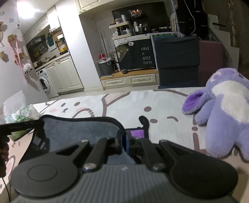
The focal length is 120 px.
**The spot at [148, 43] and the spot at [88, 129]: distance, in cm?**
~173 cm

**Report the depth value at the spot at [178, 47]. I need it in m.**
~0.73 m

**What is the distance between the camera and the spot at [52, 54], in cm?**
~236 cm

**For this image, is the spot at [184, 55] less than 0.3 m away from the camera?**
no

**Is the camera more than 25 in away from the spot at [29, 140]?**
no

